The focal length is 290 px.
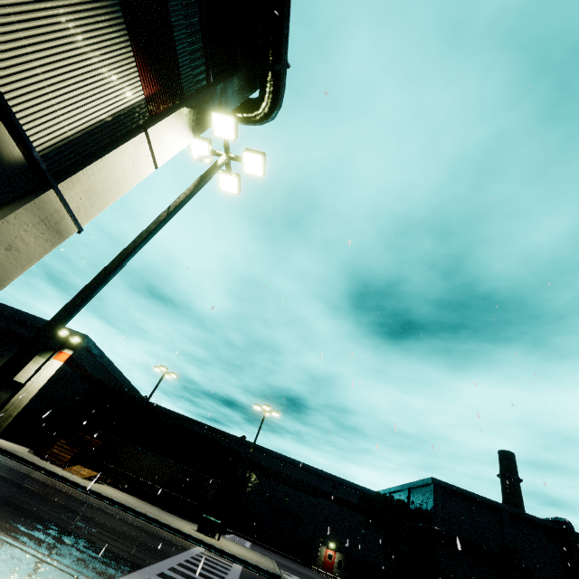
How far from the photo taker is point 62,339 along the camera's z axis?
3180 centimetres

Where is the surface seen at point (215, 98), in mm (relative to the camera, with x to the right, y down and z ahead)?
(-2203, -5716, 8648)

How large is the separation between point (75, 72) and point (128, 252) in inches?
123

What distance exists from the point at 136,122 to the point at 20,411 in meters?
33.5

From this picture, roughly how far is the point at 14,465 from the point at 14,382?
15949 millimetres

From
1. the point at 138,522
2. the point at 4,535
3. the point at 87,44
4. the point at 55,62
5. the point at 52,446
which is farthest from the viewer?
the point at 52,446

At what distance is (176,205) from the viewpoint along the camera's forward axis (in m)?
7.11

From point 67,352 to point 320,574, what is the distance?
39.0 meters

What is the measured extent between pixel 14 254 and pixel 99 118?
297 cm

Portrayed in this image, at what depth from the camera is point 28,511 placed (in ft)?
31.6

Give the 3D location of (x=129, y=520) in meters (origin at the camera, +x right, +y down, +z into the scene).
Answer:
(-8.78, 12.71, 15.92)

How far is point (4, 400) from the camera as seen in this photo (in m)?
27.8

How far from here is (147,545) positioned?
39.3ft

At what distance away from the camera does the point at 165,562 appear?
10.7 metres

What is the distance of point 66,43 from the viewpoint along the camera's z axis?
464 cm

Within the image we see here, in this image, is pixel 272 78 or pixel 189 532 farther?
pixel 189 532

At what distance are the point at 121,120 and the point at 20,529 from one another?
35.3 feet

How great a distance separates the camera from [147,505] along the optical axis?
2436 cm

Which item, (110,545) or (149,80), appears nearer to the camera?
(149,80)

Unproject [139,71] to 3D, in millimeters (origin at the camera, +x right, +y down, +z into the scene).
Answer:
(-3154, -4583, 6098)

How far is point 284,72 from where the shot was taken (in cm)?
1025

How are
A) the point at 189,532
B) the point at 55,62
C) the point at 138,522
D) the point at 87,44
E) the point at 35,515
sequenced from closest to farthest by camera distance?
the point at 55,62 < the point at 87,44 < the point at 35,515 < the point at 138,522 < the point at 189,532

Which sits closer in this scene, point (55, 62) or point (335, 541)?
point (55, 62)
